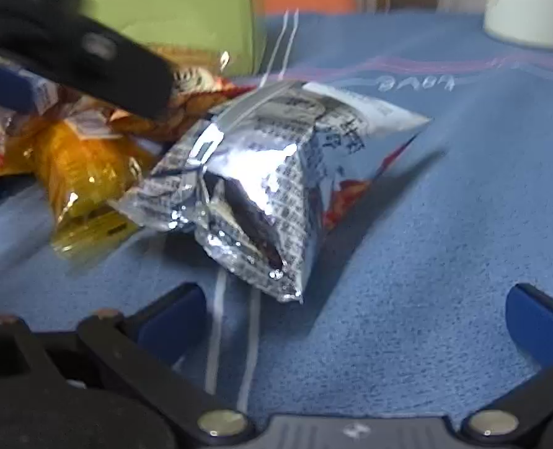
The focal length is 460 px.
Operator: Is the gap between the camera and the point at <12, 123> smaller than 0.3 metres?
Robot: Yes
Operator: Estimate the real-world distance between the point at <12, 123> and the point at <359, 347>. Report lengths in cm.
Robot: 20.0 centimetres or so.
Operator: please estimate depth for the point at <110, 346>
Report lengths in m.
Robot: Depth: 0.081 metres.
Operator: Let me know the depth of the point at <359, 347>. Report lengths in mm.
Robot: Its depth is about 143 millimetres.
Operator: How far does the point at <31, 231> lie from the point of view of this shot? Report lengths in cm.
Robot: Roughly 21.5 centimetres.
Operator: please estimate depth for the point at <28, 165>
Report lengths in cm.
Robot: About 24.7 centimetres from the camera.
